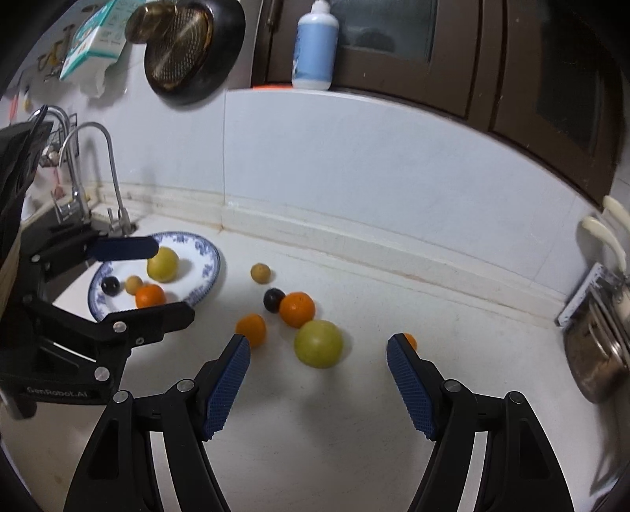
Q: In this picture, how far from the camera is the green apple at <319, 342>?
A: 21.5 centimeters
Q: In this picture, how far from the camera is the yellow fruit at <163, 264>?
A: 26.9 centimeters
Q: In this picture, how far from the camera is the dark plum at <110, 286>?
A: 24.1 centimeters
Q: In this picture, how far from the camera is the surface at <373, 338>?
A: 27.3 centimeters
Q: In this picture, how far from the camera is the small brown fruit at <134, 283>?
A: 25.4 centimeters
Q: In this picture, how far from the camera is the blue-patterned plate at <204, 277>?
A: 30.1 centimeters
